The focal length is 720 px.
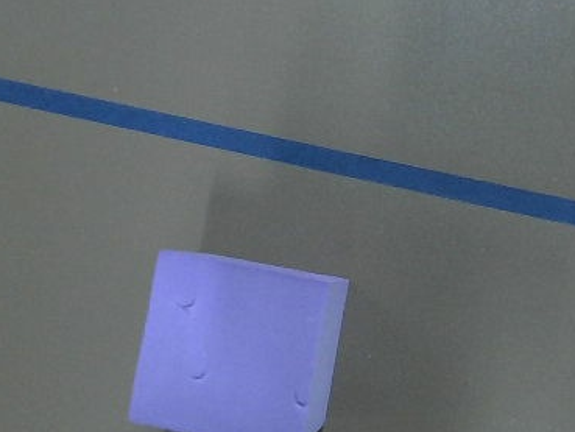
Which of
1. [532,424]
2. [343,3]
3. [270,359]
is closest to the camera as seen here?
[270,359]

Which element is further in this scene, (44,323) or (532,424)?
(44,323)

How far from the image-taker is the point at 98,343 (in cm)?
32.0

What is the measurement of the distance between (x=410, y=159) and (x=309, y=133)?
45 millimetres

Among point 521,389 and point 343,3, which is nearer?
point 521,389

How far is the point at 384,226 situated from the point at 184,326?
0.096 m

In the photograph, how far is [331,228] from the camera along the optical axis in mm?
304

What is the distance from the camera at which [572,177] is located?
286 mm

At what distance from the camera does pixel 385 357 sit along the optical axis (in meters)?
0.295

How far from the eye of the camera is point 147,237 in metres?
0.319

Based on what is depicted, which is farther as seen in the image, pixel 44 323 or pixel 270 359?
pixel 44 323

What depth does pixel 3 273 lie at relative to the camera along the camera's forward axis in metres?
0.331

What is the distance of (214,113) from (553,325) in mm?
169

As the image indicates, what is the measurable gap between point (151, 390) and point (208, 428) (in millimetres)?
24

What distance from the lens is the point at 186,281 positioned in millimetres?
251

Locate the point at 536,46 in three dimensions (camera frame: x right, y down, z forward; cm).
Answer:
(10.3, -7.0, 29.3)

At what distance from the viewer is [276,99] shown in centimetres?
31.3

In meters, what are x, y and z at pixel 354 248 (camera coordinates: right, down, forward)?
(0.028, 0.014, 0.301)

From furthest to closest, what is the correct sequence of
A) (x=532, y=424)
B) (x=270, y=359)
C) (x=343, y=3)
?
(x=343, y=3)
(x=532, y=424)
(x=270, y=359)

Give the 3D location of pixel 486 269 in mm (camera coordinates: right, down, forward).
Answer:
(82, 22, 290)

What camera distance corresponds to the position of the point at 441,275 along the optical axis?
11.55 inches

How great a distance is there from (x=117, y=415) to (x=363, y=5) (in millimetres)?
205

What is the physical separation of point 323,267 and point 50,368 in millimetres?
128
